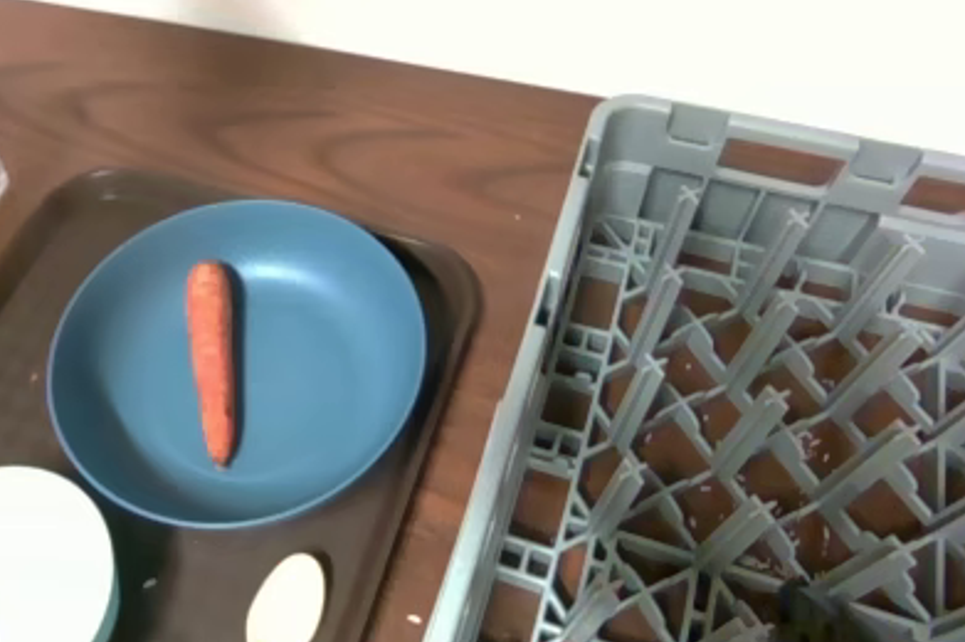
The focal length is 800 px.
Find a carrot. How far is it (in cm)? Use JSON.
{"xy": [208, 302], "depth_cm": 47.1}
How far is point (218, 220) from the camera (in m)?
0.48
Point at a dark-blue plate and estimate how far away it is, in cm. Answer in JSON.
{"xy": [329, 314], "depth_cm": 48.7}
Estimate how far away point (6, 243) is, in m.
0.54
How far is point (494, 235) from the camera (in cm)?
51.7
